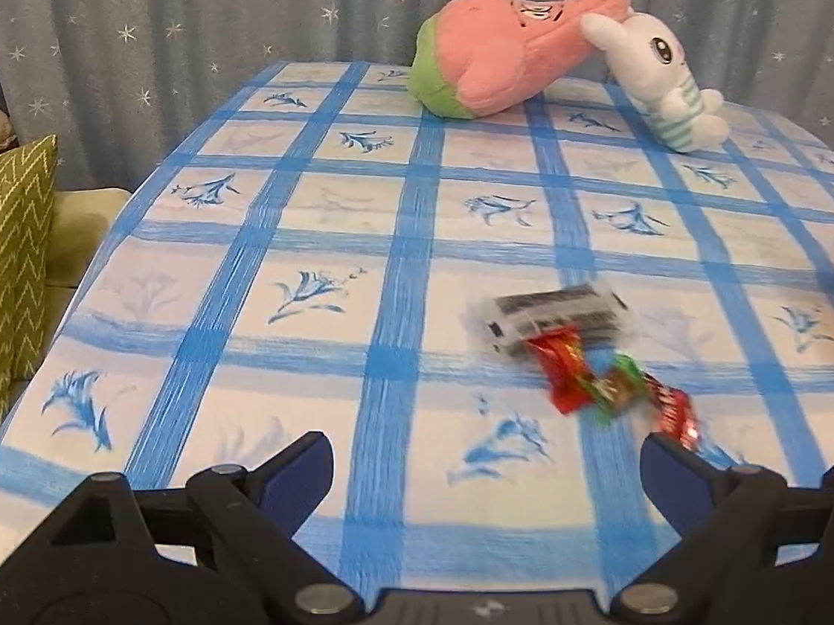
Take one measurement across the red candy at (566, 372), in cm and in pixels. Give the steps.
True size ≈ 4.5 cm
Edges: (549, 331), (582, 407)
Size in pixels = sqrt((582 - 549)^2 + (407 - 331)^2) = 83 px
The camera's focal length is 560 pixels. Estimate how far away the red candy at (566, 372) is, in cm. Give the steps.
Depth = focal length * true size / size in pixels = 560 * 4.5 / 83 = 30.4 cm
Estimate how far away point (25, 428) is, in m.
0.23
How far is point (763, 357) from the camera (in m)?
0.34
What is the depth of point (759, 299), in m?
0.38
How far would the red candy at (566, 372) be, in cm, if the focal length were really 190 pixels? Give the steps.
Depth = focal length * true size / size in pixels = 190 * 4.5 / 83 = 10.3 cm
